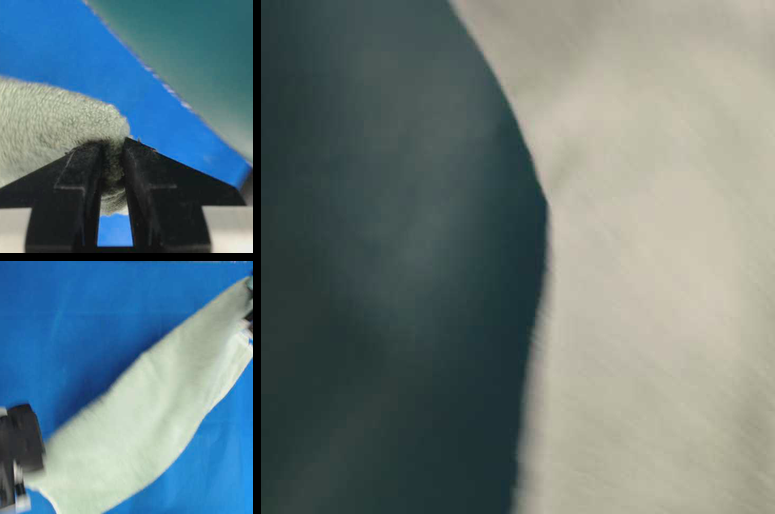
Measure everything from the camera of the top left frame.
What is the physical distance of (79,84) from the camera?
1.324ft

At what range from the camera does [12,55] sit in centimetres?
37.6

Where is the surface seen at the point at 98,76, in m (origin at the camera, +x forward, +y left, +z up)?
(0.417, 0.034, 0.061)

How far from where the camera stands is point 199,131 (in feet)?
1.532

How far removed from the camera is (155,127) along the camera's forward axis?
437 mm

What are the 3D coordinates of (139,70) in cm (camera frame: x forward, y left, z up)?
(44.4, -1.7, 7.2)

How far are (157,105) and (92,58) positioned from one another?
103 millimetres

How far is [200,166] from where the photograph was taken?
45.5 centimetres

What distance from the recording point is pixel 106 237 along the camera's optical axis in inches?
15.40

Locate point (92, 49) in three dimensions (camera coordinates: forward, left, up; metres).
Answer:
(0.419, 0.042, 0.094)

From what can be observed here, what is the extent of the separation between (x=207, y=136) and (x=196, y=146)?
1.02 inches

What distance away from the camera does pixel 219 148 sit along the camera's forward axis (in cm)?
47.5

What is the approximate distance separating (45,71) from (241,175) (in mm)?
299

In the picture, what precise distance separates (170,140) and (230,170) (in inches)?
4.04

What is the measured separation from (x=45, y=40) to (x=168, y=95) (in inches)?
6.78

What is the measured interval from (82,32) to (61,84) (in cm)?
7.3

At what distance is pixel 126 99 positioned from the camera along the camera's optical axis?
1.401ft

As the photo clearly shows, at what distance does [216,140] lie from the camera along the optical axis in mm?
477
